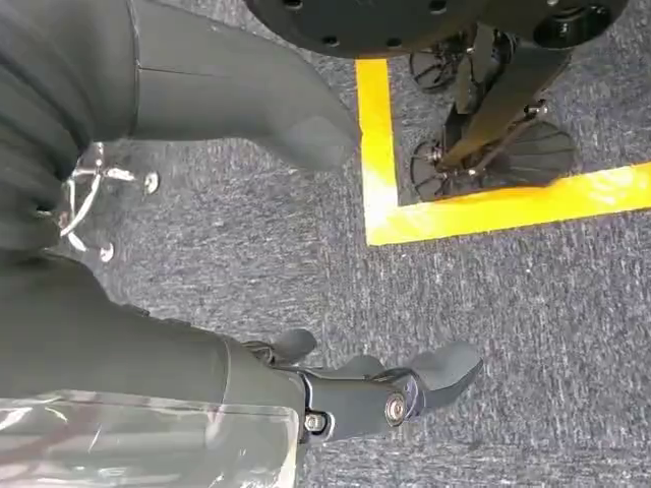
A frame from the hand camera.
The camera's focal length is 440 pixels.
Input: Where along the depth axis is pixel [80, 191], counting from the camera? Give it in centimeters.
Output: approx. 109.7 cm
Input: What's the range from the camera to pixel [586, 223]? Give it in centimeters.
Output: approx. 55.7 cm
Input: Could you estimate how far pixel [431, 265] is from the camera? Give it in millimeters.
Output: approx. 661 mm
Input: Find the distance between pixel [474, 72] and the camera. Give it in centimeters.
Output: approx. 39.3 cm
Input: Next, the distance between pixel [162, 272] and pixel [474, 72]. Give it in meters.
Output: approx. 0.782 m
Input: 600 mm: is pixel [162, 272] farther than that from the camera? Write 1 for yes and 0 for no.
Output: 1
